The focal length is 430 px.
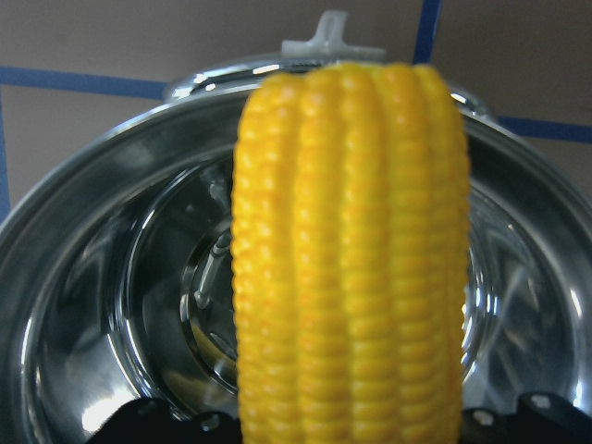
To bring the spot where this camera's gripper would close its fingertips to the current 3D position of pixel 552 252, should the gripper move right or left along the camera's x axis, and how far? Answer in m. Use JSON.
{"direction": "right", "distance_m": 0.074}

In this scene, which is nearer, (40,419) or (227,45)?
(40,419)

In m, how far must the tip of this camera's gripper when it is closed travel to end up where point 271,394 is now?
0.071

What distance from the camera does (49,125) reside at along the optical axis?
0.810 ft

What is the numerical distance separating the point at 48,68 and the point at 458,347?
0.828 ft

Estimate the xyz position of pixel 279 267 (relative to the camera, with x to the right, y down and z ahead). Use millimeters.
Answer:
(-4, 10, 91)

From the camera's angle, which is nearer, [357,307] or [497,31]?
[357,307]

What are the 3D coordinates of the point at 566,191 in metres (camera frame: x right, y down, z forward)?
(0.081, -0.009, 0.130)

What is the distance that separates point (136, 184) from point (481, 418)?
0.115 m

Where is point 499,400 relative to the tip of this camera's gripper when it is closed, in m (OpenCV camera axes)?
(0.082, 0.026, 0.042)

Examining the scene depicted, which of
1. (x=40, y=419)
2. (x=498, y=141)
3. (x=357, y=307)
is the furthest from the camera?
(x=40, y=419)

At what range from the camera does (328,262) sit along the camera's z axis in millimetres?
89

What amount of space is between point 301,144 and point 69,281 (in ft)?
0.376

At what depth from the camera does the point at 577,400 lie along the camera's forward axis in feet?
0.526

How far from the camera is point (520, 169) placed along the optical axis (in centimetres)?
12.9

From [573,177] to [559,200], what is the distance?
0.517 ft

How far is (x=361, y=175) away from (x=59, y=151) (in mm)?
227

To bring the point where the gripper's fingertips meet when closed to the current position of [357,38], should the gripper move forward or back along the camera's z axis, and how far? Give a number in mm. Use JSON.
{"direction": "forward", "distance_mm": 76}

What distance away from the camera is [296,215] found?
0.293ft

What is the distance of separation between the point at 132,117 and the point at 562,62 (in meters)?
0.247

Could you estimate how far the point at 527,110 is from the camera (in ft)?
0.816

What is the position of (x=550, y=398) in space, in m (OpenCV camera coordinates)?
(0.066, 0.047, 0.112)

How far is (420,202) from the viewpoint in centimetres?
9.0

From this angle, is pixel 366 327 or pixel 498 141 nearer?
pixel 366 327

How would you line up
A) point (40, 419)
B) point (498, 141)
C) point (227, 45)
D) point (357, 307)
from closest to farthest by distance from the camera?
point (357, 307)
point (498, 141)
point (40, 419)
point (227, 45)

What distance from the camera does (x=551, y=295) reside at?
0.160 metres

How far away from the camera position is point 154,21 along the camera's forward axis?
0.232 m
